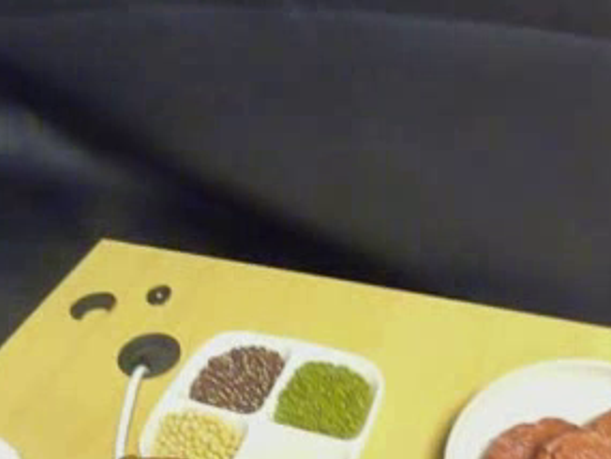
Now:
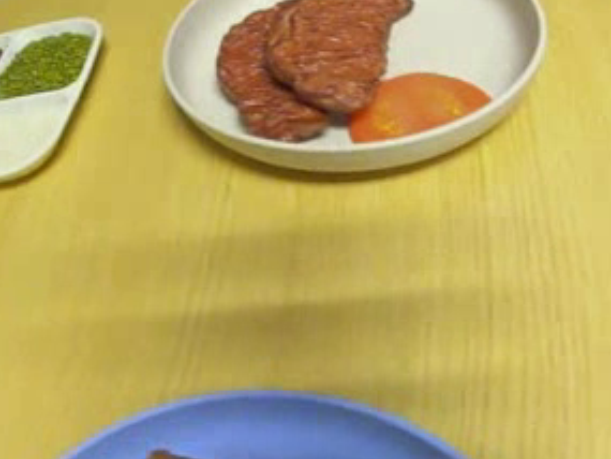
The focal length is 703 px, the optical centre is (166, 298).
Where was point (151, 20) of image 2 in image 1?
[422, 383]
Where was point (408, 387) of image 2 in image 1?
out of view
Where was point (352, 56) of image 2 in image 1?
out of view
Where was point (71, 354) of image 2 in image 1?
out of view
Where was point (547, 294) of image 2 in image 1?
out of view
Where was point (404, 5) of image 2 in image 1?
out of view
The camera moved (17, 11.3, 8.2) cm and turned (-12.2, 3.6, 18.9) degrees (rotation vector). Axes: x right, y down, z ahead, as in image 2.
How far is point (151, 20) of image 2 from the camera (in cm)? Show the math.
Same point in image 1: (422, 383)
Lens distortion: too large to triangulate
Depth by eye ≈ 45.2 cm
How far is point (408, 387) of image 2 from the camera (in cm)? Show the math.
Same point in image 1: out of view, so can't triangulate
Depth by eye ≈ 24.3 cm
